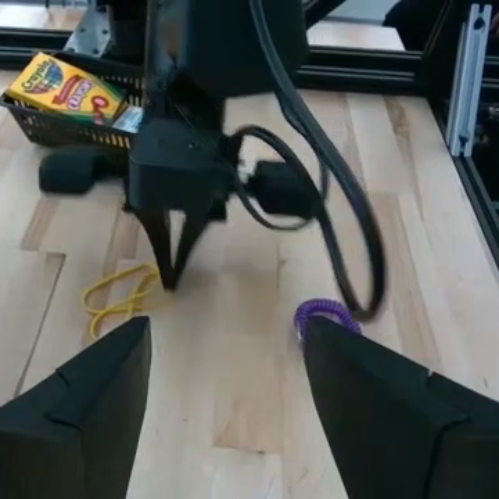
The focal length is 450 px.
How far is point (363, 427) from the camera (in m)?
0.08
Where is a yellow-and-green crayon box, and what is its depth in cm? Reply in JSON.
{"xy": [65, 94], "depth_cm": 43.5}
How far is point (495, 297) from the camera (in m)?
0.35
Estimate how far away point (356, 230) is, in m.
0.40
